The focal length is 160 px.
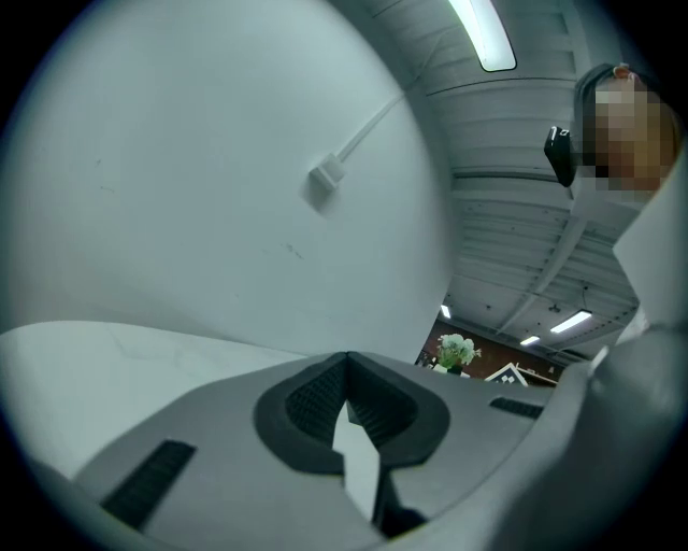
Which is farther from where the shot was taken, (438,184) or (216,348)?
(438,184)

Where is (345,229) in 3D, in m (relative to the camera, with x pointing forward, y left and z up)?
(0.573, -0.005, 0.163)

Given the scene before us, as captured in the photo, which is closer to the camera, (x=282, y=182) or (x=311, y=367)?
(x=311, y=367)

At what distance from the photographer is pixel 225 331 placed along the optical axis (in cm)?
37.9

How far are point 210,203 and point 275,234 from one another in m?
0.183

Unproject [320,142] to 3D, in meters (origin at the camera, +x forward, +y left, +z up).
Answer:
(0.425, 0.074, 0.417)

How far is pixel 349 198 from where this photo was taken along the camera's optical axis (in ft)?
1.807

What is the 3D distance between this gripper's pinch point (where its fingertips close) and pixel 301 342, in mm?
521

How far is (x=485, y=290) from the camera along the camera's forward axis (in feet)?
9.037

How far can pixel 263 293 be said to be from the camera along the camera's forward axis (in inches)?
17.12

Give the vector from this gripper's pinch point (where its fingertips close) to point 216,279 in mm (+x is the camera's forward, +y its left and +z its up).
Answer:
(234, 326, 42)

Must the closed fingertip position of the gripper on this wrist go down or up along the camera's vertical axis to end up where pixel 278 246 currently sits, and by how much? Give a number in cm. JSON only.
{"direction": "up", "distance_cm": 13.2}

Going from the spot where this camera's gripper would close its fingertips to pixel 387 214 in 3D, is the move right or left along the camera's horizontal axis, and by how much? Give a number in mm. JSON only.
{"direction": "right", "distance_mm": 191}

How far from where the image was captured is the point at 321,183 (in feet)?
1.496

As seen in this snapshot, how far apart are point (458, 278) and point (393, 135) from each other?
3.302m

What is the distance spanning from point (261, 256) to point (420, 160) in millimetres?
1022

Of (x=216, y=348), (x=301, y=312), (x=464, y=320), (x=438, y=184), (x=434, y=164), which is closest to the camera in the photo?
(x=216, y=348)

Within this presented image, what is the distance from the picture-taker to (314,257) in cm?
51.9

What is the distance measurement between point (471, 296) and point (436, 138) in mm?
3775

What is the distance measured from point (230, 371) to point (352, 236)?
0.553 meters

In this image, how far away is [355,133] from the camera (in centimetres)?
49.1

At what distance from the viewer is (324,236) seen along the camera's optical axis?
1.715 feet

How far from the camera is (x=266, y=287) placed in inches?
17.17

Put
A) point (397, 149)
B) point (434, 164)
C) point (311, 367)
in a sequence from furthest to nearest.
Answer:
point (434, 164) → point (397, 149) → point (311, 367)

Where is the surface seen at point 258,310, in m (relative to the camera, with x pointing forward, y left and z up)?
(0.435, 0.250, -0.104)

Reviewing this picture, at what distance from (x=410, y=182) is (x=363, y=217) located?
0.426 meters

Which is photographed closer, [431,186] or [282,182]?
[282,182]
